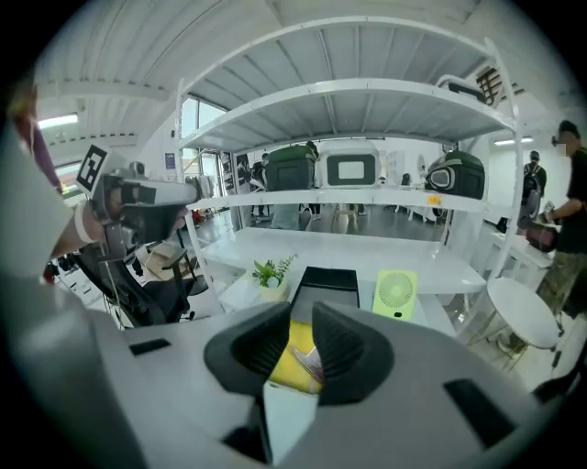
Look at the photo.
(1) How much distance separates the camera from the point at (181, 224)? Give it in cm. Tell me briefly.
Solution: The estimated depth of the point at (181, 224) from the camera is 18.4 centimetres.
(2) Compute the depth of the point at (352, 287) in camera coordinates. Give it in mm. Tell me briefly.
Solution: The point at (352, 287) sits 445 millimetres from the camera.
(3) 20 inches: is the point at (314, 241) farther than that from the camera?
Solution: yes
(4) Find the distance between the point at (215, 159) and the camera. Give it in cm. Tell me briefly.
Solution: Along the camera's viewing axis, the point at (215, 159) is 431.9 centimetres out.
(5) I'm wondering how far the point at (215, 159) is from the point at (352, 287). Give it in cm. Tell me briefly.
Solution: Measured in 3D, the distance from the point at (352, 287) to the point at (215, 159) is 587.0 centimetres.
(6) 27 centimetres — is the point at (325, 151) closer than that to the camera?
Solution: no
